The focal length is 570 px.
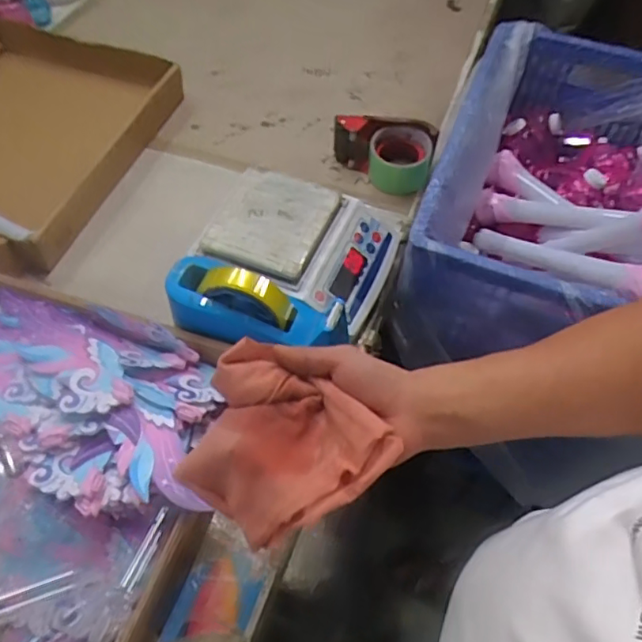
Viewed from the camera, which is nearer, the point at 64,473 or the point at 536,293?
the point at 64,473

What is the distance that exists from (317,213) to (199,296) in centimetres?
18.9

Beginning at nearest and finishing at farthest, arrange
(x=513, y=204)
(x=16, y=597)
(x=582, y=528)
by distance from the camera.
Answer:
(x=582, y=528), (x=16, y=597), (x=513, y=204)

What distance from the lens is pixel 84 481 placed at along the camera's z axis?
50.5 centimetres

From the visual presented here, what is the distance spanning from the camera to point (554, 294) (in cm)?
62.3

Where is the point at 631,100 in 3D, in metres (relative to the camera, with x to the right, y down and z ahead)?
(0.500, -0.355, 0.912)

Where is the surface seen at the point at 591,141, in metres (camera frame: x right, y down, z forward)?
(0.468, -0.309, 0.978)

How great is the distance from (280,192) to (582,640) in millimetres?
564

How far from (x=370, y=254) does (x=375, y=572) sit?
2.533 feet

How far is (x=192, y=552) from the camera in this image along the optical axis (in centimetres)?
52.3

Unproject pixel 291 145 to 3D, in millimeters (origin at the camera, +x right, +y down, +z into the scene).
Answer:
(-46, -274, 882)

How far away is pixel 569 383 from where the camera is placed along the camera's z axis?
37.9cm

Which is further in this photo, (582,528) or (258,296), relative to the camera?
(258,296)

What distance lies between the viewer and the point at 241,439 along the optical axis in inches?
14.84

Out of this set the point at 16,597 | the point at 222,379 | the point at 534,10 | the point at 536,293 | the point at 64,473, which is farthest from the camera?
the point at 534,10

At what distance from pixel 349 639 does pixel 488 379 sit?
37.05 inches

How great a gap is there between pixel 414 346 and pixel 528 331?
0.455 feet

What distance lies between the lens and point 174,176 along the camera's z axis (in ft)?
2.68

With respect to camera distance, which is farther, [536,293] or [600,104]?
[600,104]

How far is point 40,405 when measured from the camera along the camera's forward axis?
1.796 feet

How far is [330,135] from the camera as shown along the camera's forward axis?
88.1 centimetres

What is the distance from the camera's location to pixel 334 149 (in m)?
0.85

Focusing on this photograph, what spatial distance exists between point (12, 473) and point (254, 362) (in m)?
0.28
